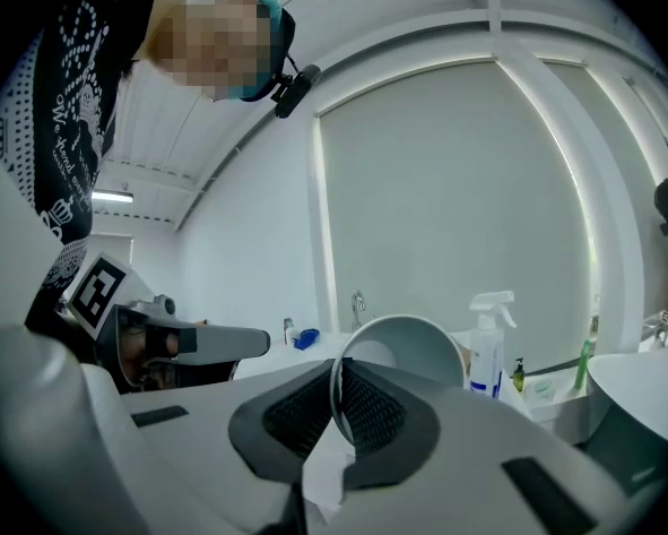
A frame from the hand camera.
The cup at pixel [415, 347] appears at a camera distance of 11.1 centimetres.
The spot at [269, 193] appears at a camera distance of 128.9 centimetres.
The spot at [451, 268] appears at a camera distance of 75.2 centimetres.
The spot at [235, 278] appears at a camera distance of 146.1 centimetres.
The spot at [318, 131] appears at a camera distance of 128.0 centimetres.
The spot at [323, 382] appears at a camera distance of 8.6 centimetres.
